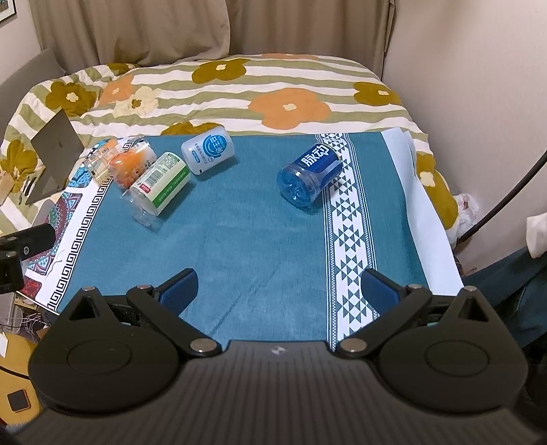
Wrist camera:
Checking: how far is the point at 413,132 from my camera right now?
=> 28.4 inches
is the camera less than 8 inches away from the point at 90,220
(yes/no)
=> no
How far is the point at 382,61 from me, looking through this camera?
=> 46.6 inches
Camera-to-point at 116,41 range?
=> 42.0 inches
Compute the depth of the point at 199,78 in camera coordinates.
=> 39.5 inches
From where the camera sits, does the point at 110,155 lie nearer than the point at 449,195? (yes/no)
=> yes
